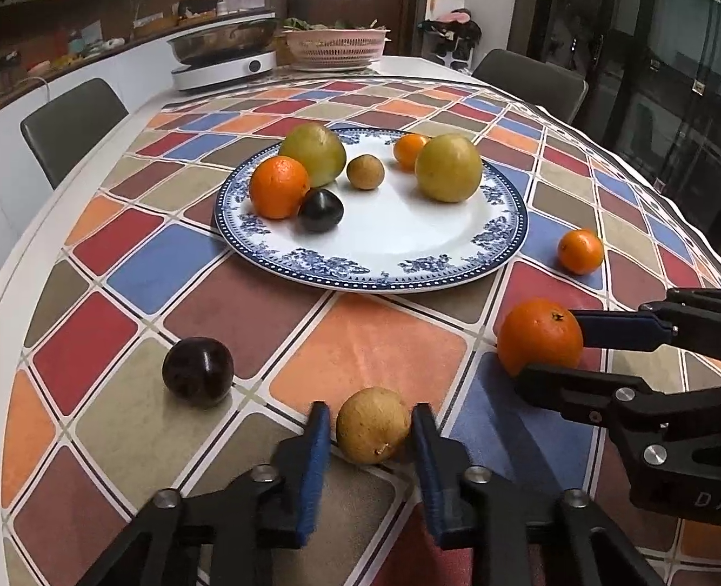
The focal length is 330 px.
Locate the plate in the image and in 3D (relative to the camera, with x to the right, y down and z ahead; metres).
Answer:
(374, 280), at (0.007, -0.006, 0.159)

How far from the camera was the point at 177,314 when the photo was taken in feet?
0.52

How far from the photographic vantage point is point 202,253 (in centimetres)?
19.1

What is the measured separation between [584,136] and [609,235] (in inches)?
15.25

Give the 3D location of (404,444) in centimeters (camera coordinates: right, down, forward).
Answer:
(1.5, 5.1, 10.4)

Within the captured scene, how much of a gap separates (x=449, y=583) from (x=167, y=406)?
0.14 metres

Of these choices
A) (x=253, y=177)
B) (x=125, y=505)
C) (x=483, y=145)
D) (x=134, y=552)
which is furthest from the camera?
(x=483, y=145)

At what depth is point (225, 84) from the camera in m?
0.57

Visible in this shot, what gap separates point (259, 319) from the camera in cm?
15.7

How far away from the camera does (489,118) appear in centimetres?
43.0

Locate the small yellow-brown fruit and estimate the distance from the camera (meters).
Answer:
[373,433], 0.099 meters

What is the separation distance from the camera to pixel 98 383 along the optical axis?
0.13 meters

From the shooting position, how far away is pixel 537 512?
0.06 metres

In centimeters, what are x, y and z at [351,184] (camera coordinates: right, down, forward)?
(-0.7, -8.1, 24.0)

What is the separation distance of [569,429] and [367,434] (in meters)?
0.10

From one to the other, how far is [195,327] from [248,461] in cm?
7.5

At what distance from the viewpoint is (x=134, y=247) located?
0.20 meters

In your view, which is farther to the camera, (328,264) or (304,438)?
(328,264)

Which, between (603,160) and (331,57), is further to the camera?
(331,57)
